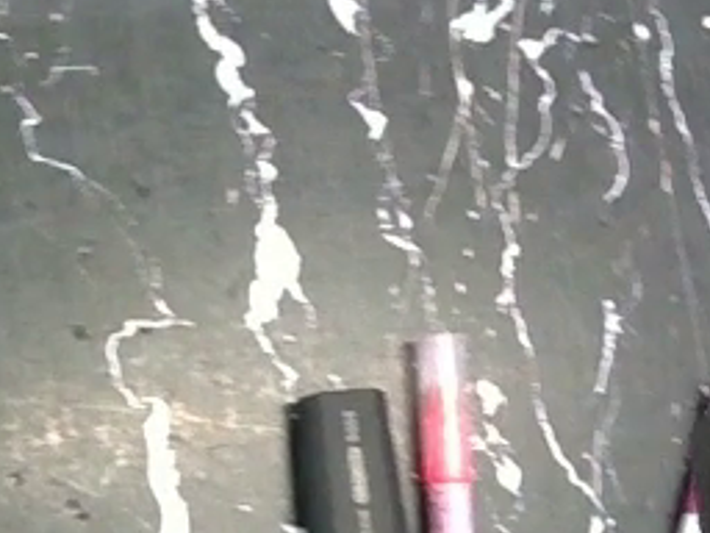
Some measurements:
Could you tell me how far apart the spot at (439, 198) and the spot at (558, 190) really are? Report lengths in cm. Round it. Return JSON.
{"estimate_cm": 4}
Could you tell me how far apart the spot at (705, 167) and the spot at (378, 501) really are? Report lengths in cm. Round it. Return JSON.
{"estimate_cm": 15}
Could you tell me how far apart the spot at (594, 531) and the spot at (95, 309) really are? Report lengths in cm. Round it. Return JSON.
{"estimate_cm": 15}
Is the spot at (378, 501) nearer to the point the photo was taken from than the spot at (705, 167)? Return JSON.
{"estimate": true}
